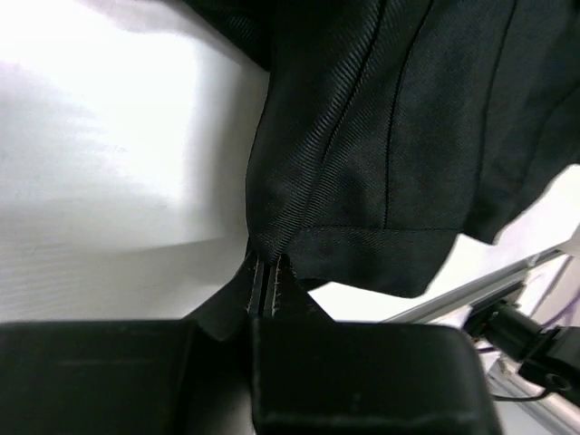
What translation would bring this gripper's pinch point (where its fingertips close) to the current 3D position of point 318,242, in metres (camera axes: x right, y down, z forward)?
(0.022, -0.006, 0.023)

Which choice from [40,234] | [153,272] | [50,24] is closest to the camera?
[50,24]

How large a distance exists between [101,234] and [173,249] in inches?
1.18

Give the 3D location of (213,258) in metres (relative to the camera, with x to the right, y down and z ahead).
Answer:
(-0.032, 0.018, 0.165)

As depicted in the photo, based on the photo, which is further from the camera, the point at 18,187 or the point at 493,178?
the point at 493,178

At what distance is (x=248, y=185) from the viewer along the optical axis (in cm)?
14.1

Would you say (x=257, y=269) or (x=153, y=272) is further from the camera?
(x=153, y=272)

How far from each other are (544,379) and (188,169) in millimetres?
494

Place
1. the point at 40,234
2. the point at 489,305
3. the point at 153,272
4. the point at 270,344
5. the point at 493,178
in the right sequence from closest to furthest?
the point at 270,344
the point at 40,234
the point at 153,272
the point at 493,178
the point at 489,305

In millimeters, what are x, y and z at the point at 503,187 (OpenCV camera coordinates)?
(176, -27, 282)

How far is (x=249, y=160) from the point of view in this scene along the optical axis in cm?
14.3

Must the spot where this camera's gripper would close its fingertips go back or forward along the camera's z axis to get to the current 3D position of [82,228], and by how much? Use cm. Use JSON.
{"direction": "back", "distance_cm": 2.6}

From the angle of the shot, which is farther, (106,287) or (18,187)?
(106,287)

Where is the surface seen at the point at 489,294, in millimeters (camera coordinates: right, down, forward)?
(269, 95, 460)

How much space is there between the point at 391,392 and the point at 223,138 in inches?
4.83

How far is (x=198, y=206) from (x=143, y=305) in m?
0.05

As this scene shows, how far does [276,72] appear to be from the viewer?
133mm

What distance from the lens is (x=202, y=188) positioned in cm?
14.4

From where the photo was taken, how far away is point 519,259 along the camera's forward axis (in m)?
0.49

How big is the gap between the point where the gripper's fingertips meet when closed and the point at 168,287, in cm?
4.8

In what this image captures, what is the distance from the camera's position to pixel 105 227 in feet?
0.42

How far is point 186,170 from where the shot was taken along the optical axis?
0.14m

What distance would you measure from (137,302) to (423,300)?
0.940ft

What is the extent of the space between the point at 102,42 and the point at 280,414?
111 millimetres

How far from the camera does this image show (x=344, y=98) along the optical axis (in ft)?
0.42

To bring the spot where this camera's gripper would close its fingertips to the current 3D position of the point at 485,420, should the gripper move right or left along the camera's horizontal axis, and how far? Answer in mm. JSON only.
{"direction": "right", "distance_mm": 22}

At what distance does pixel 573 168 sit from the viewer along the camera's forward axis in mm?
428
